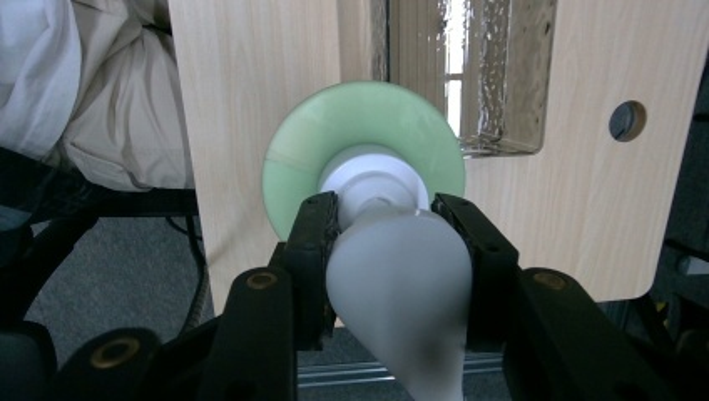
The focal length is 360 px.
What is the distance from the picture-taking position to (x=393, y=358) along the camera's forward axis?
0.260 feet

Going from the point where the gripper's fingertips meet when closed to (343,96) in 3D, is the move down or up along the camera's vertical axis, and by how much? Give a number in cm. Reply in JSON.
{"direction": "up", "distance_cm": 5.0}

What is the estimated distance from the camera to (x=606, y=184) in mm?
458

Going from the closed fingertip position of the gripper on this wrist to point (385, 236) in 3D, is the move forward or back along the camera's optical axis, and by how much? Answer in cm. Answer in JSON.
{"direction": "back", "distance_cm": 3.7}

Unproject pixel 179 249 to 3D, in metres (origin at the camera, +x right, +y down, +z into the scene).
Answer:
(-0.521, 0.149, 1.084)

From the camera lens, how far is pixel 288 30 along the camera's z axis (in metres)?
0.370

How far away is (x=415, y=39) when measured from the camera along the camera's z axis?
0.383 meters

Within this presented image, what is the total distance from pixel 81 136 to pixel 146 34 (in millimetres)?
143

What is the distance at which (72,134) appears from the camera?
39.8 centimetres

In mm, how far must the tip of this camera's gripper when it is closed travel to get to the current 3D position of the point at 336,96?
67

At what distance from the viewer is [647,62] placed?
1.383ft

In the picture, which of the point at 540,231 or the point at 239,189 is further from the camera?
the point at 540,231

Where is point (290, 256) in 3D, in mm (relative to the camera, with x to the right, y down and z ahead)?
(-14, 12, 77)

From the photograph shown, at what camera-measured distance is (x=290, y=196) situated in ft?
0.555

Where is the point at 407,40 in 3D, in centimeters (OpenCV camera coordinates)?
(5.6, -16.8, 38.3)

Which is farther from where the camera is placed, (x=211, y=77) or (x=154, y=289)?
(x=154, y=289)

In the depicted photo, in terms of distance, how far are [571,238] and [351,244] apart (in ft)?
1.610

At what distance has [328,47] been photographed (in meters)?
0.379

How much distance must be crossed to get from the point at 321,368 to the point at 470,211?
1.275 m

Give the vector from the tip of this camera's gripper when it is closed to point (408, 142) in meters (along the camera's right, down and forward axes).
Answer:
(0.016, -0.032, 0.052)

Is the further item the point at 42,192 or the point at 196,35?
the point at 42,192

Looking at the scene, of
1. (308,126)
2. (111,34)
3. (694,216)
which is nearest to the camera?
(308,126)

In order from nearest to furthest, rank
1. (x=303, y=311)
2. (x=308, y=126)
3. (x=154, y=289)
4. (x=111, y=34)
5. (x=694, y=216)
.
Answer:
(x=303, y=311)
(x=308, y=126)
(x=111, y=34)
(x=154, y=289)
(x=694, y=216)

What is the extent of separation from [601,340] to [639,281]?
1.910 ft

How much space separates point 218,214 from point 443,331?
0.379 metres

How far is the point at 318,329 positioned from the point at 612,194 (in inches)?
20.17

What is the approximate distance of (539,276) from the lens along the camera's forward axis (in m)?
0.075
